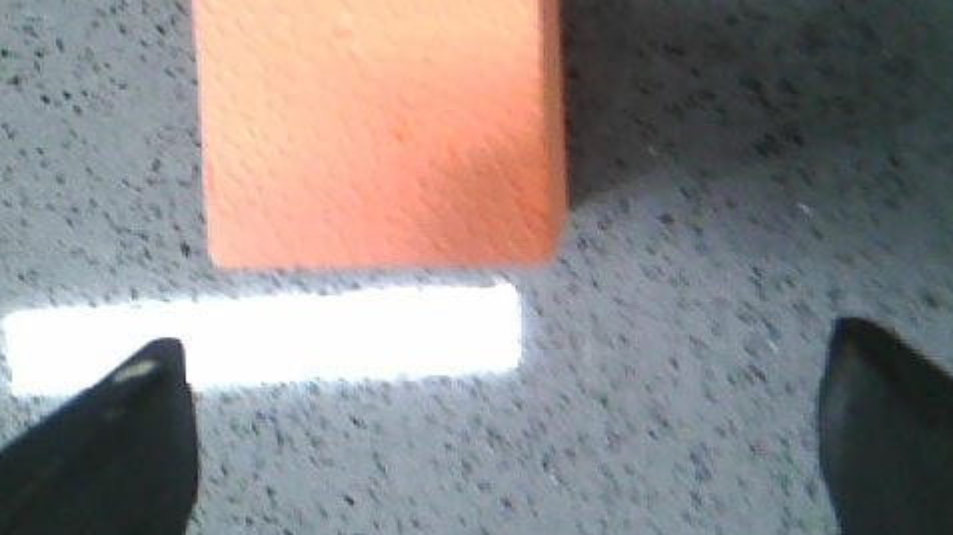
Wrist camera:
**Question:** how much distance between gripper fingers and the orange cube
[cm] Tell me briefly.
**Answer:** It measures 7.3 centimetres.

